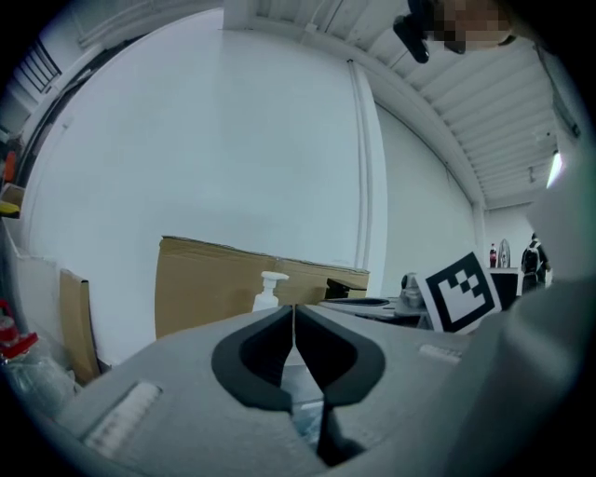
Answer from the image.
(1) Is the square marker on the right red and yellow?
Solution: No, it's black and white.
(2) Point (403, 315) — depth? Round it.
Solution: It's roughly 9 cm from the lens.
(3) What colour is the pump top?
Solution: White.
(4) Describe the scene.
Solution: A gripper with dark fingers points towards a white pump dispenser in front of a piece of brown cardboard. Behind it are large white walls, with a black-and-white square marker on the right. The ceiling looks ribbed, and assorted items sit along both edges of the view.
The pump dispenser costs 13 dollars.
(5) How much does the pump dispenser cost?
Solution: 13 dollars.
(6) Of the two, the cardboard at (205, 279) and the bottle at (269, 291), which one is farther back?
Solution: Farther: the cardboard
